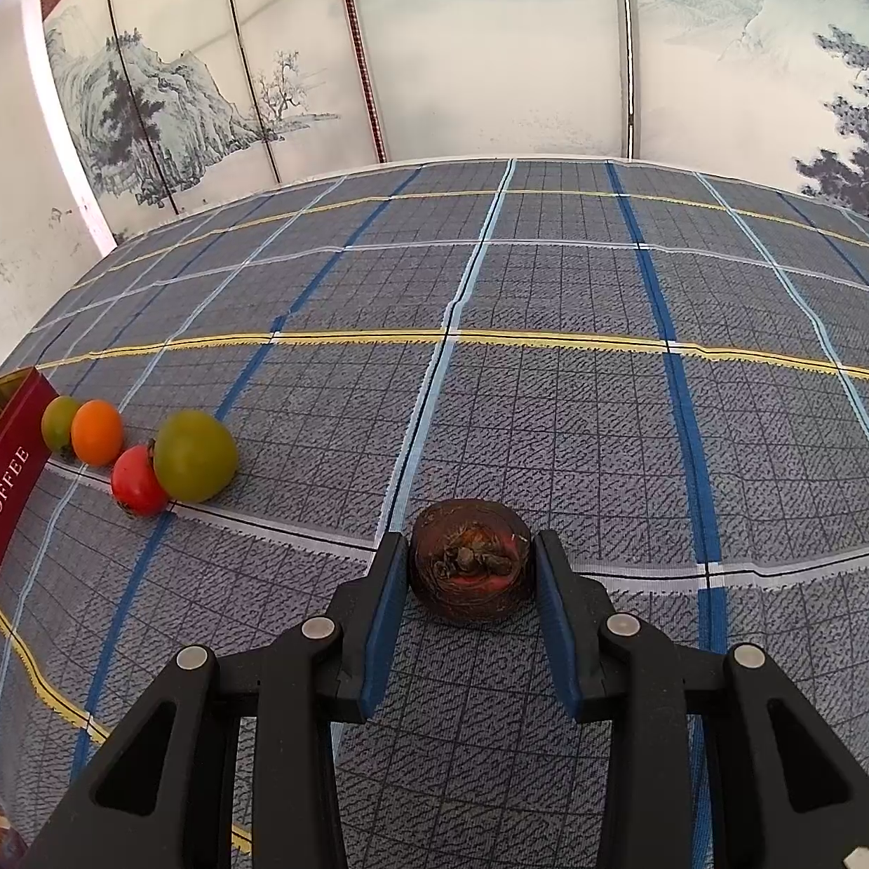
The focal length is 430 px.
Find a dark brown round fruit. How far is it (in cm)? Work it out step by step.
Location: (471, 548)
Edge pixels: (471, 499), (471, 621)
Size in the image = 621 - 499 = 122 px
Physical size ≈ 3.2 cm
Distance = focal length * physical size / size in the image = 430 * 3.2 / 122 = 11.3 cm
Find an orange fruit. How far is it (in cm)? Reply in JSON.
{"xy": [101, 441], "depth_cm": 16.2}
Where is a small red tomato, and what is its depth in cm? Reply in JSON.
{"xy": [136, 489], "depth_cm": 13.5}
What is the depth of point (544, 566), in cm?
9.6
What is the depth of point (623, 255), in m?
0.239
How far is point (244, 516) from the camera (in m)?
0.147
